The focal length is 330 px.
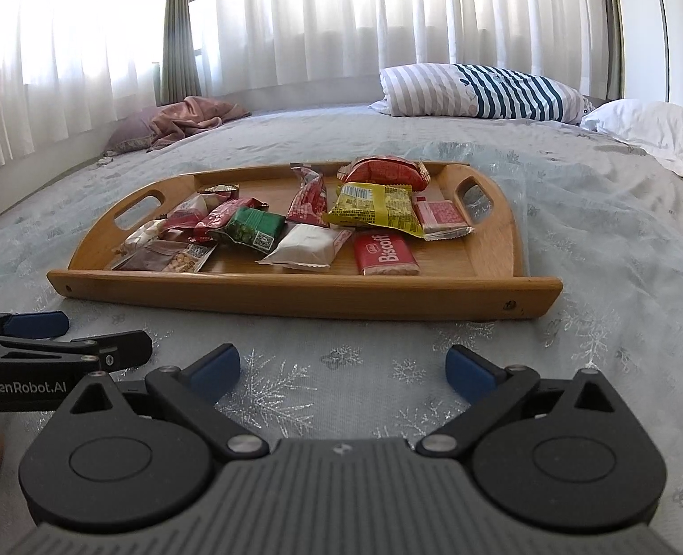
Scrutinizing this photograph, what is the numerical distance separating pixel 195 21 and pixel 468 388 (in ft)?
6.620

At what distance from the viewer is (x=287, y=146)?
59.3 cm

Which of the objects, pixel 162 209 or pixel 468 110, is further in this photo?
pixel 468 110

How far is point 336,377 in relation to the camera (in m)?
0.148

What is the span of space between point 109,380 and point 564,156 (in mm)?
757

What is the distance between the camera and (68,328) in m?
0.181

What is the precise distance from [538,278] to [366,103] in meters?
1.587

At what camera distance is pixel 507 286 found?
0.157 m

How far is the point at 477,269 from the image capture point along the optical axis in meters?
0.201

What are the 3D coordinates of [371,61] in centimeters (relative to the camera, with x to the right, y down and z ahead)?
(14.2, -104.5, 137.0)

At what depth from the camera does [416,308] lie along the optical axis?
0.169 meters

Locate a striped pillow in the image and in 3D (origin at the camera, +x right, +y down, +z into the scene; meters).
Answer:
(481, 91), at (0.509, -0.673, 0.994)

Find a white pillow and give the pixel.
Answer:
(651, 127)

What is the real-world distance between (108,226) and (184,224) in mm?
93

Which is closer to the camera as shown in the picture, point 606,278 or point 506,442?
point 506,442

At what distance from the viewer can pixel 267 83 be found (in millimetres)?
1498

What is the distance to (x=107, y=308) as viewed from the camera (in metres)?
0.200

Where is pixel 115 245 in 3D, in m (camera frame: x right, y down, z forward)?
(-0.213, -0.028, 0.262)

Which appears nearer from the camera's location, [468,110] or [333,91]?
[468,110]

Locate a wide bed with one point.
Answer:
(571, 234)
